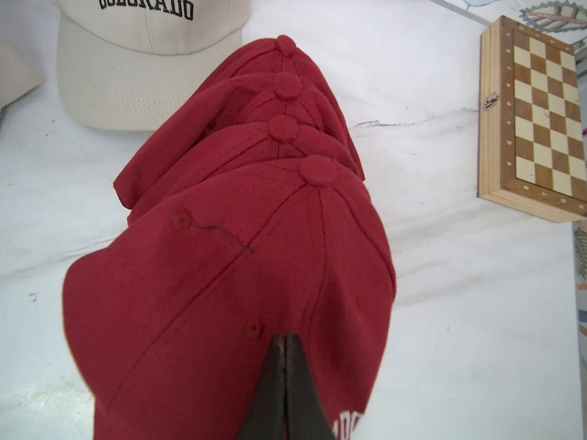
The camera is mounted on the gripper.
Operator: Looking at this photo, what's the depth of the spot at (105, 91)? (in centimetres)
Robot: Looks like 21 centimetres.
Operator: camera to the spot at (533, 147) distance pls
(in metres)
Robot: About 0.30 metres.
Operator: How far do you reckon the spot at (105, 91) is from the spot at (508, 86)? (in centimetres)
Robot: That's roughly 46 centimetres.
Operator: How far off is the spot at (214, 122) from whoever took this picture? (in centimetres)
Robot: That's 15 centimetres.
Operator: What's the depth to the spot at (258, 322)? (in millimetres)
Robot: About 96 millimetres.
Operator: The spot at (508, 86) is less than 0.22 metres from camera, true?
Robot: No
